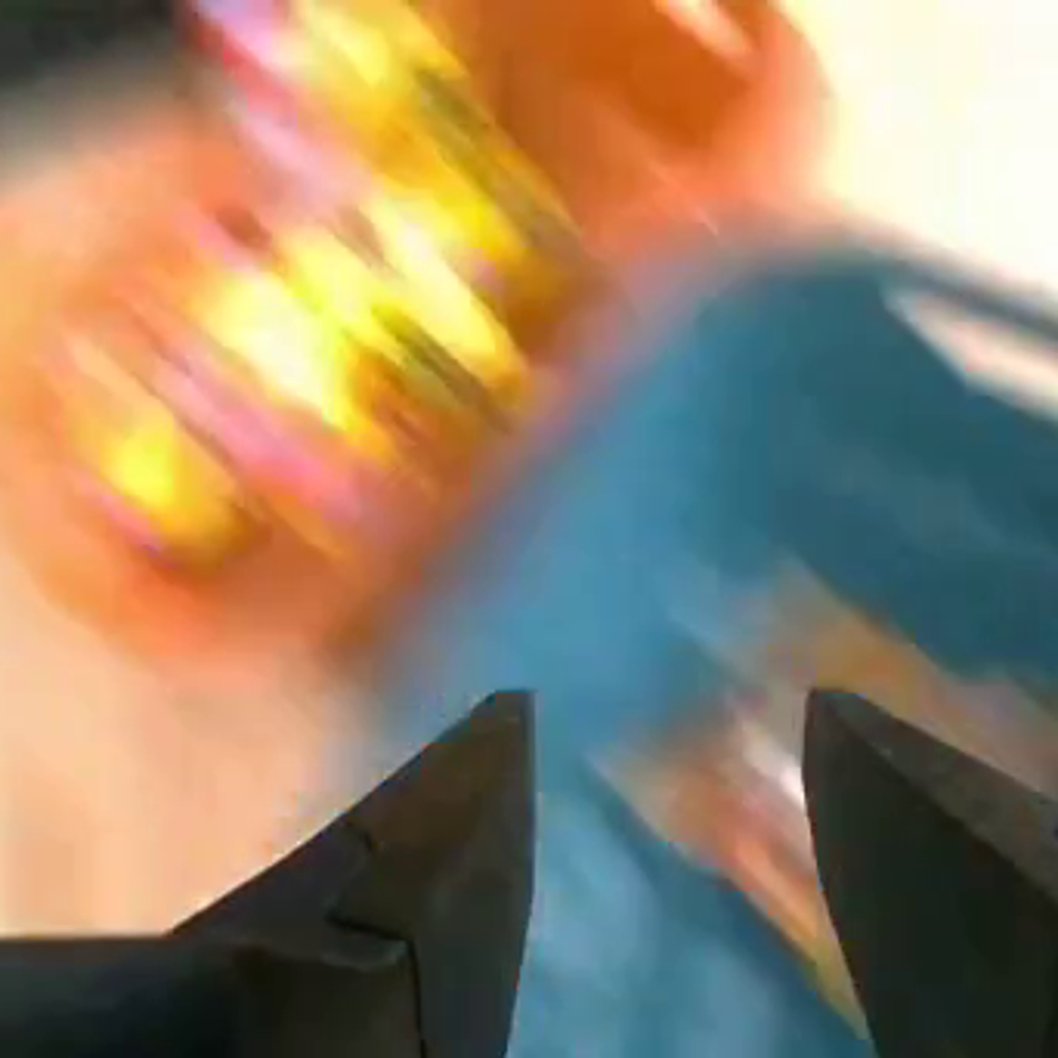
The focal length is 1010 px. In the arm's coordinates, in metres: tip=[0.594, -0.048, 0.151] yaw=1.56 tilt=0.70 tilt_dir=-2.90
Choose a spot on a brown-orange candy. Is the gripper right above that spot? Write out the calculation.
Brown-orange candy: pixel (740, 787)
Spot straight below the gripper: (750, 816)
Gap right in the picture: about -0.002 m
Gap up in the picture: about 0.006 m
Picture right, in the arm's axes = (cos(yaw), sin(yaw)) = (cos(1.56), sin(1.56)) = (0.011, 1.000)
Picture up, in the arm's axes = (-sin(yaw), cos(yaw)) = (-1.000, 0.011)
Move = gap right * picture right + gap up * picture up = -0.002 * (0.011, 1.000) + 0.006 * (-1.000, 0.011) = (-0.006, -0.002) m
New position = tip + move = (0.594, -0.048) + (-0.006, -0.002) = (0.588, -0.050) m
Length of the move = sqrt((-0.006)^2 + (-0.002)^2) = 0.006 m
Lined up (within 0.02 m)? 0.006 < 0.02, so yes
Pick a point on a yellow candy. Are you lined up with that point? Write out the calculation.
Yellow candy: pixel (307, 341)
Spot straight below the gripper: (750, 816)
Gap right in the picture: about -0.125 m
Gap up in the picture: about 0.139 m
Picture right, in the arm's axes = (cos(yaw), sin(yaw)) = (cos(1.56), sin(1.56)) = (0.011, 1.000)
Picture up, in the arm's axes = (-sin(yaw), cos(yaw)) = (-1.000, 0.011)
Move = gap right * picture right + gap up * picture up = -0.125 * (0.011, 1.000) + 0.139 * (-1.000, 0.011) = (-0.140, -0.123) m
New position = tip + move = (0.594, -0.048) + (-0.140, -0.123) = (0.454, -0.171) m
Length of the move = sqrt((-0.140)^2 + (-0.123)^2) = 0.186 m
Lined up (within 0.02 m)? 0.186 >= 0.02, so no
